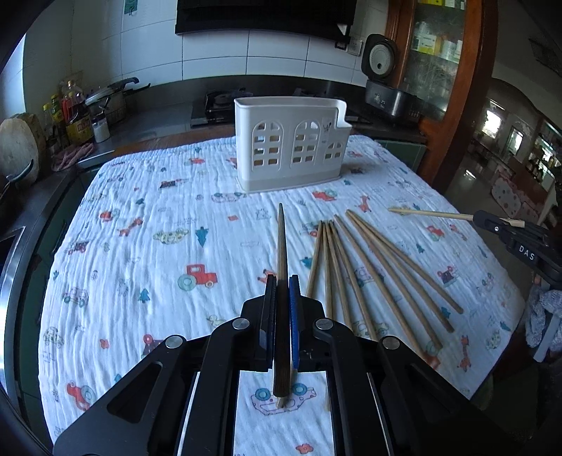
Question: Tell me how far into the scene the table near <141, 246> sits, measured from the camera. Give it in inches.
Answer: Approx. 9.7 in

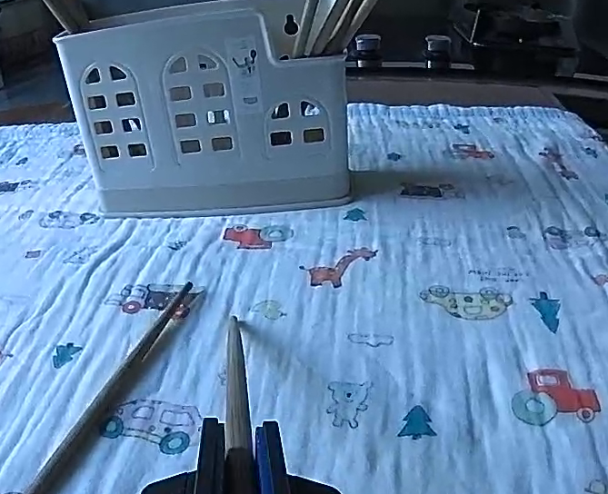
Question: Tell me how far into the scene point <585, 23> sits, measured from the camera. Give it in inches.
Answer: Approx. 42.4 in

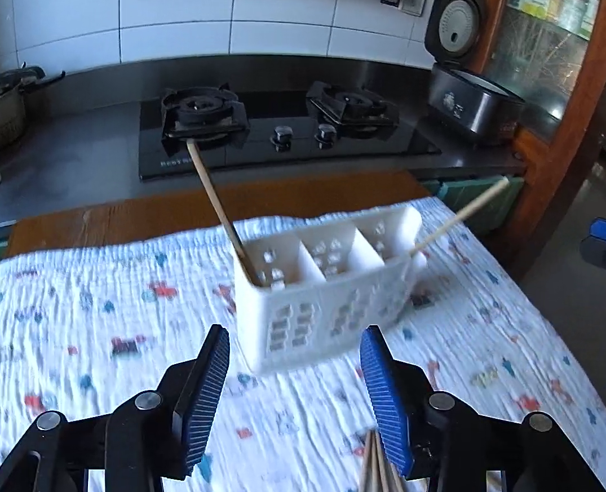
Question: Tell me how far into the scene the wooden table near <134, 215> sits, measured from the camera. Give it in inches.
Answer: Approx. 19.9 in

